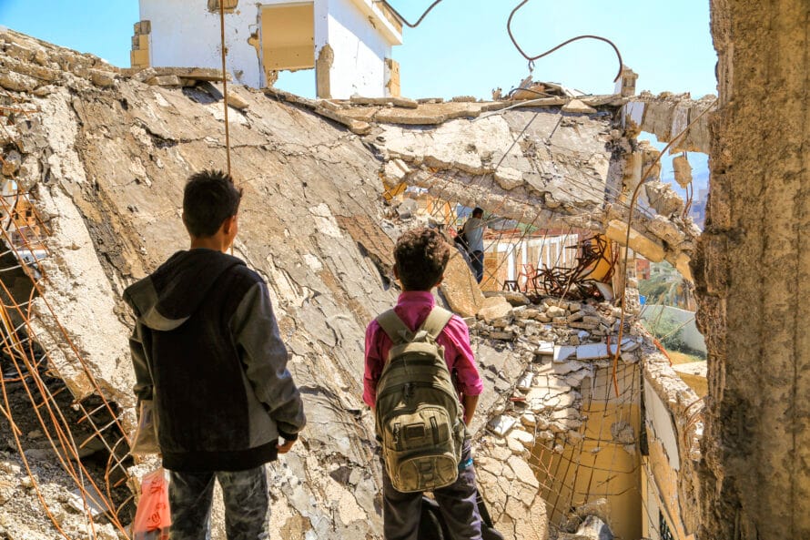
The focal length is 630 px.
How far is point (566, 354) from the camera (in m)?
6.355
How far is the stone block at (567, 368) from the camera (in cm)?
619.5
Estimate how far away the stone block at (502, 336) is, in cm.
628.5
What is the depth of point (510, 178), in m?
6.688
